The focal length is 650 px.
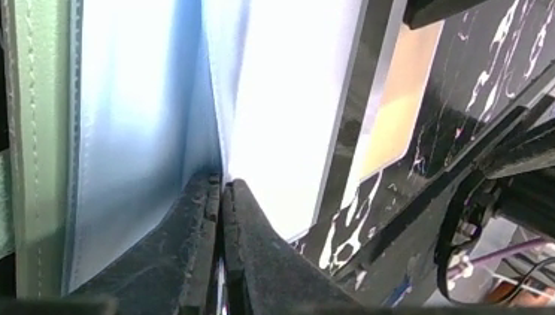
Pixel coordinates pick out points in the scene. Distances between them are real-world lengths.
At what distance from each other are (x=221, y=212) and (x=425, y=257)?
34.5cm

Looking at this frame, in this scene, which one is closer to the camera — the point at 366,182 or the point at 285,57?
the point at 285,57

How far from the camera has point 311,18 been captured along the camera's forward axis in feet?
0.46

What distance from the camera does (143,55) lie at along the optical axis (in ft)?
0.36

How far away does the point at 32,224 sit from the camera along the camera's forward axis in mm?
109

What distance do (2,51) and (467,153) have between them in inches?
13.97

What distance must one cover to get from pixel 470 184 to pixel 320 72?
31.4 cm

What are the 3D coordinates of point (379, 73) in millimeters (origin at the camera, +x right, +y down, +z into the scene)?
(28, -23, 178)

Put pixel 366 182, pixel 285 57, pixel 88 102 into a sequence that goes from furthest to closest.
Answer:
pixel 366 182
pixel 285 57
pixel 88 102

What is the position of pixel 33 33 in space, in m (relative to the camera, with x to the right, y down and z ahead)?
(-0.036, -0.018, 0.091)

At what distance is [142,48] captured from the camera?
11.0 centimetres

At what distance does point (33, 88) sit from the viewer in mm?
96

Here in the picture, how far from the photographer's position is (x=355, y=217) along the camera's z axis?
0.911 ft

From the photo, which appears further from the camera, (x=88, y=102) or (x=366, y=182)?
(x=366, y=182)

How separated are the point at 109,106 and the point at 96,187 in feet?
0.05

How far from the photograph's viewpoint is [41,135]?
3.99 inches

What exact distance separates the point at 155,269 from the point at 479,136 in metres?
0.36

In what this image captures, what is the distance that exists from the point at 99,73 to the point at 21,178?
0.070 ft

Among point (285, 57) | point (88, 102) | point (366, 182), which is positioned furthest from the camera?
point (366, 182)

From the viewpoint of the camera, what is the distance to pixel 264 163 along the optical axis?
6.03 inches

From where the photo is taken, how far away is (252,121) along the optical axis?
141mm

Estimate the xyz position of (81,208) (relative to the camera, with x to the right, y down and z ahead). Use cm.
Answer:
(-3.6, 0.9, 11.5)
